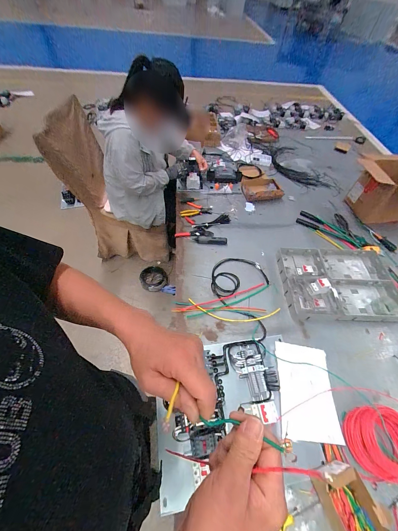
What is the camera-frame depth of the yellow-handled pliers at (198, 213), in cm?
125.7
